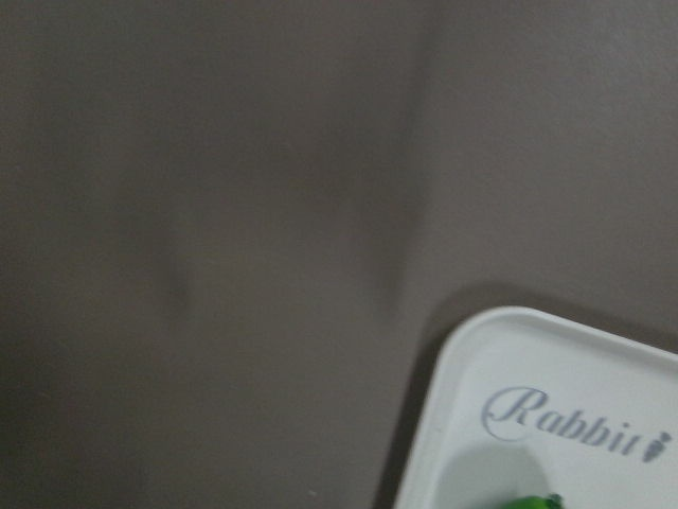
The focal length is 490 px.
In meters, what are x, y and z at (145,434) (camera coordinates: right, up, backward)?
(-0.097, -0.089, -0.247)

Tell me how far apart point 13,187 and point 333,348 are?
0.569 ft

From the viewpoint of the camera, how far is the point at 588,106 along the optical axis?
0.23 meters

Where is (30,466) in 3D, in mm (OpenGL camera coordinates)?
(-158, -106, -249)

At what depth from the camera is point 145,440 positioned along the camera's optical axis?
247 mm

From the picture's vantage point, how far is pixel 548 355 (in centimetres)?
24.1

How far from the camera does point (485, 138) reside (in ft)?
0.77

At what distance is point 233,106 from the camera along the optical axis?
23.2 cm

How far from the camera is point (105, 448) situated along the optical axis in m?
0.25

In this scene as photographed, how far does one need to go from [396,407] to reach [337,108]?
148 millimetres

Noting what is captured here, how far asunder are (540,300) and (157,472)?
21.0cm

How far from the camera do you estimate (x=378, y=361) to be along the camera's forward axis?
0.24 meters

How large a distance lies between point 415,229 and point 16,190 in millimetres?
194

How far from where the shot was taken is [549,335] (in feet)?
0.79

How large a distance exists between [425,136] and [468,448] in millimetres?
154

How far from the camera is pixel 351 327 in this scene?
242 mm

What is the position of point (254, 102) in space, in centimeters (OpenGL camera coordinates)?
(-4.0, 7.3, -23.2)

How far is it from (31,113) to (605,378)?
305 mm
